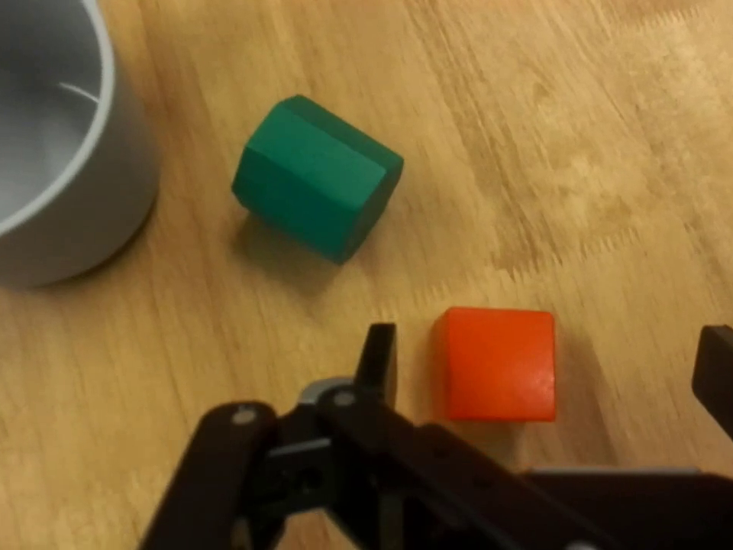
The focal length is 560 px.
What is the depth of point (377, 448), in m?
0.094
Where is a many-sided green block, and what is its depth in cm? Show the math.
Pixel: (314, 176)
Edges: (282, 230), (348, 124)
Span in pixels = √((348 − 282)² + (230 − 124)²) = 125 px
Physical span ≈ 3.7 cm
Depth = focal length × physical span / span in pixels = 560 × 3.7 / 125 = 16.6 cm
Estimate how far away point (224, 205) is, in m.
0.189
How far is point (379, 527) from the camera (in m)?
0.100
